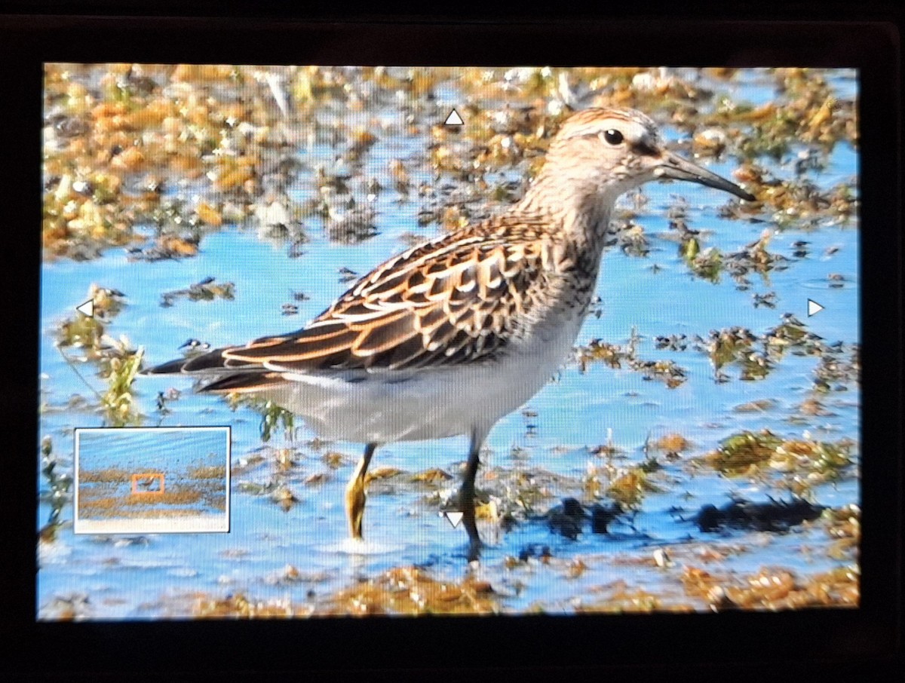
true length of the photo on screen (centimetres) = 6.4
